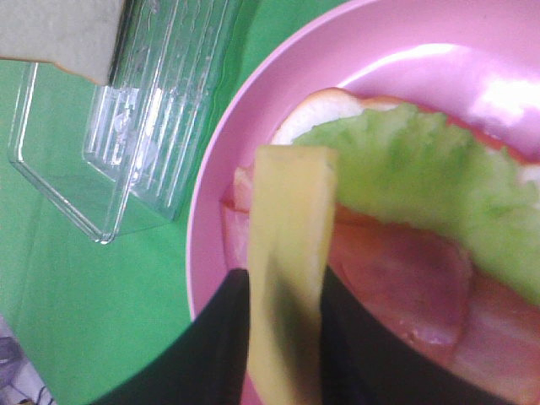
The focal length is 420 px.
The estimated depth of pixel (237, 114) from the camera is 7.7 inches.
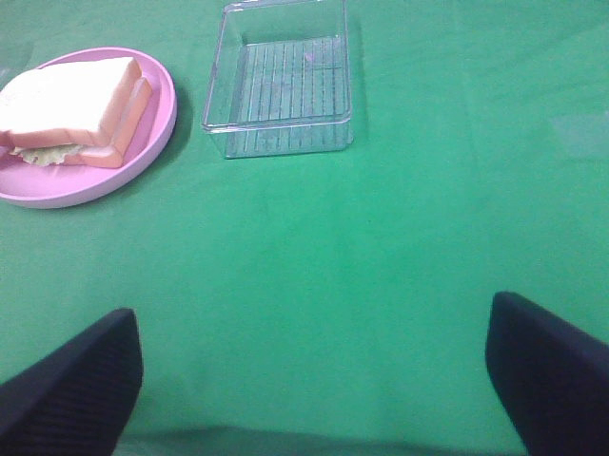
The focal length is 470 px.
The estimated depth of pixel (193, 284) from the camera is 14.8 inches.
